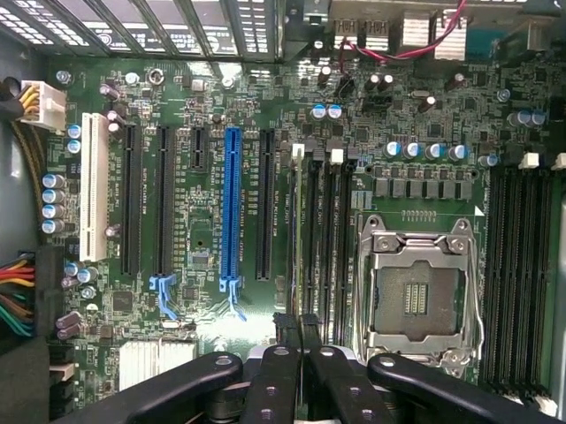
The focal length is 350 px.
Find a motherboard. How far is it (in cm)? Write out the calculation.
Pixel: (356, 194)
Edge pixels: (45, 232), (555, 233)
Apparent size = √((555 - 45)² + (233 - 232)²) = 510 px
True size ≈ 31.4 cm
Depth = focal length · true size / apparent size = 350 · 31.4 / 510 = 21.5 cm
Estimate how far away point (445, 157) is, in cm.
21.5
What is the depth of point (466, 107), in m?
0.21
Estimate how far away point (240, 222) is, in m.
0.21
